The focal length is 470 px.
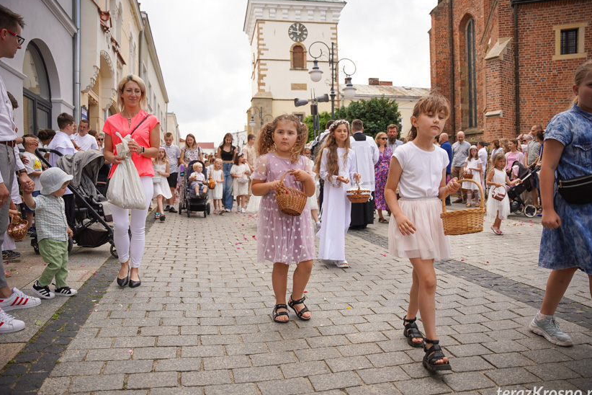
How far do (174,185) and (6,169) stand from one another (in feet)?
32.9

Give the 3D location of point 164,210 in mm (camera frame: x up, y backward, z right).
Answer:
(-392, -14608, -4086)

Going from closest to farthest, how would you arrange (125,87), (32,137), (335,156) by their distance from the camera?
(125,87) < (335,156) < (32,137)

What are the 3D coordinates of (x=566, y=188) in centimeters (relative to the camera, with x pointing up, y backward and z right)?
(6, -319, 183)

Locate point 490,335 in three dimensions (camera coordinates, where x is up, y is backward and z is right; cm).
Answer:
(-106, -362, 150)

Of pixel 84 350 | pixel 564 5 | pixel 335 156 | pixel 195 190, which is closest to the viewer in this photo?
pixel 84 350

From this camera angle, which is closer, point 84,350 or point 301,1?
point 84,350

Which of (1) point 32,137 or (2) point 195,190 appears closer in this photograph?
(1) point 32,137

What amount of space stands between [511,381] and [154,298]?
325cm

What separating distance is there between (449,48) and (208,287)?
25.3 meters

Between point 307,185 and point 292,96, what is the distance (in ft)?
164

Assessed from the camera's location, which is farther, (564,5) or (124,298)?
(564,5)

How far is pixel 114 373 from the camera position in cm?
290

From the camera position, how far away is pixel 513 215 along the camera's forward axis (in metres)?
12.8

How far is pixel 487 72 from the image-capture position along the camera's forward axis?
65.9 ft

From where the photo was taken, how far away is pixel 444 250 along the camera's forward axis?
3.39 meters

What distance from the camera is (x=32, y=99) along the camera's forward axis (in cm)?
1111

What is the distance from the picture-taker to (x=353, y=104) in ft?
132

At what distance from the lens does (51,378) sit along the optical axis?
279 cm

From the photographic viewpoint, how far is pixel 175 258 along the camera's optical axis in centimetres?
678

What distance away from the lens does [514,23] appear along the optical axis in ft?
65.5

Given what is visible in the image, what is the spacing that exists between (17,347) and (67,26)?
12.2 metres

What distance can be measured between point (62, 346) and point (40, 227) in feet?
5.30
